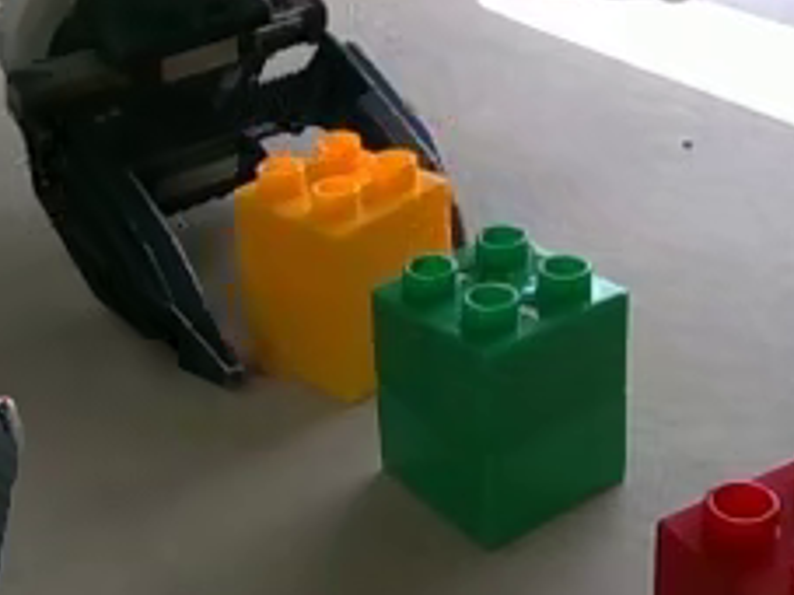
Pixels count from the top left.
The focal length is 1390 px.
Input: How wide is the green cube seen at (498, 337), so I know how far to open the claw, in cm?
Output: 4.2 cm
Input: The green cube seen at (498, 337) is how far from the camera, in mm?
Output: 222 mm
